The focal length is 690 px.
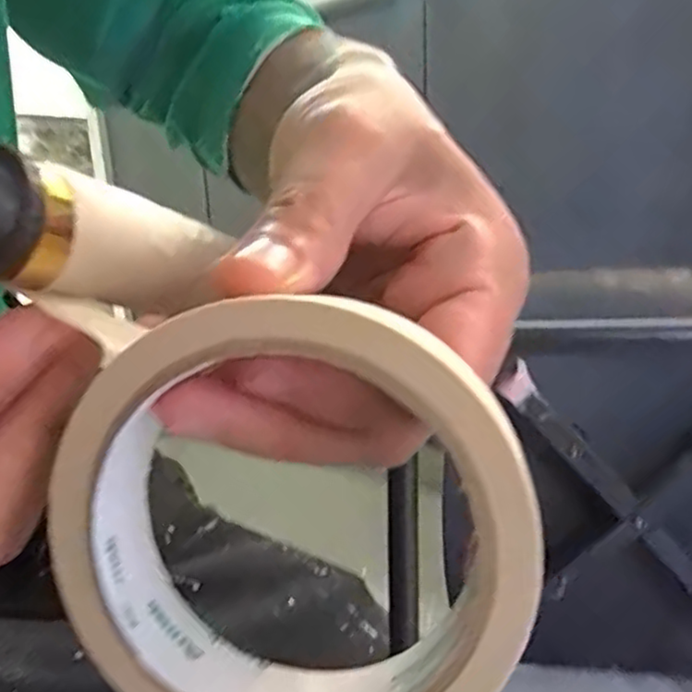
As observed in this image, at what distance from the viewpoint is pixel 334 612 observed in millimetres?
525

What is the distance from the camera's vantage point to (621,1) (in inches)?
42.91

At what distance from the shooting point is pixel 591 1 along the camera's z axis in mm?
1121

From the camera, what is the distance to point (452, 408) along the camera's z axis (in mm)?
120

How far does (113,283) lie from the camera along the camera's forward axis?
152 mm

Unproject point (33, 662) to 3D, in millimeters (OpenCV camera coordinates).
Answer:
(-141, 143, 281)

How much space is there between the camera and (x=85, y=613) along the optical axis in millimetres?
136

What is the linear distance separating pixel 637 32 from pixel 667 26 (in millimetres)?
43

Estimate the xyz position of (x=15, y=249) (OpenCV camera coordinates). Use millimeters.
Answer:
(-65, -18, 132)

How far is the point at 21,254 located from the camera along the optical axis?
0.435 ft

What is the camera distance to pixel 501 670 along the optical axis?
0.403 ft

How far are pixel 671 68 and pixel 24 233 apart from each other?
1108mm

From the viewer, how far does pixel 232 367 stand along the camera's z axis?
0.134 metres

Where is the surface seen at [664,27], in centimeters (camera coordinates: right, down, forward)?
(42.1, -41.8, 104.9)
